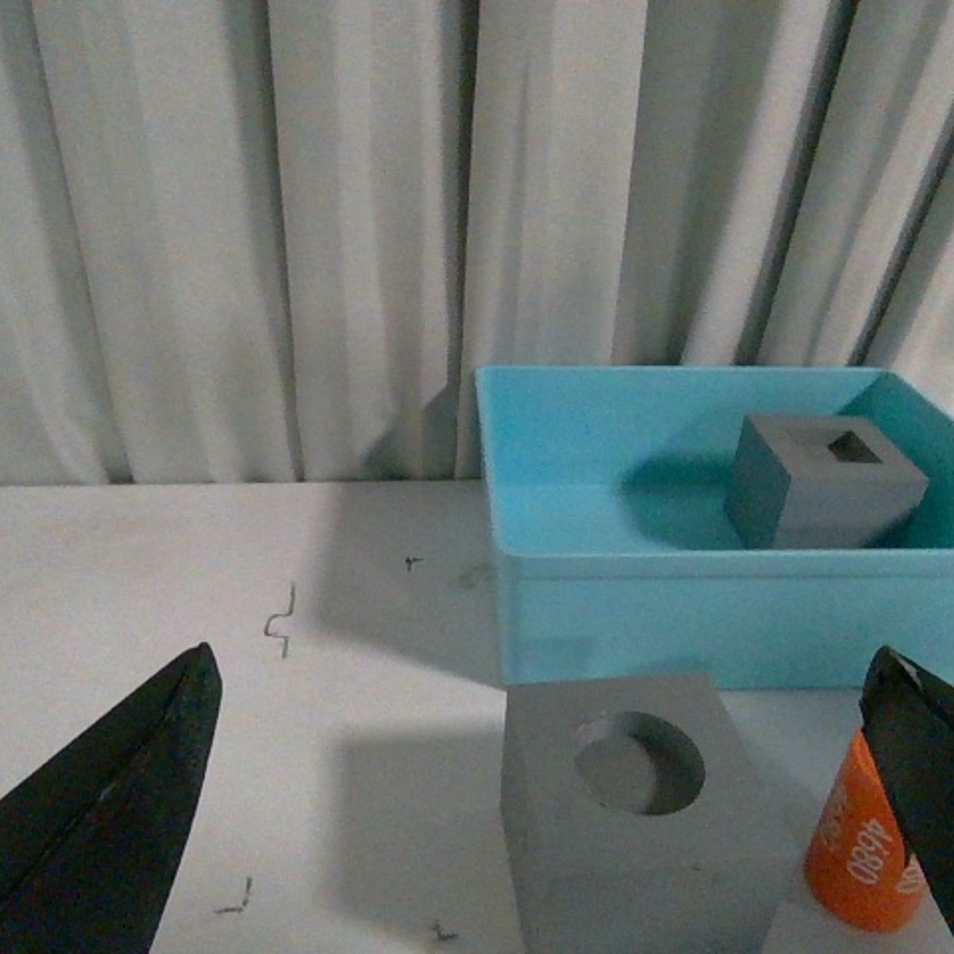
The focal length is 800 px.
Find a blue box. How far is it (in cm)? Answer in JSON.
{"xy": [813, 615], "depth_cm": 41.0}
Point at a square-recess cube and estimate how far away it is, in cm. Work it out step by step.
Pixel: (821, 481)
Edge pixels: (732, 480), (927, 484)
Size in pixels = √((927 − 732)² + (484 − 480)²) = 195 px
Real size ≈ 12.5 cm
Distance from the camera = focal length × real size ÷ size in pixels = 800 × 12.5 ÷ 195 = 51.3 cm
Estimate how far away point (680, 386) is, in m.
0.594
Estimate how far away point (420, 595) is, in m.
0.520
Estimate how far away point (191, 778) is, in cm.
9.2
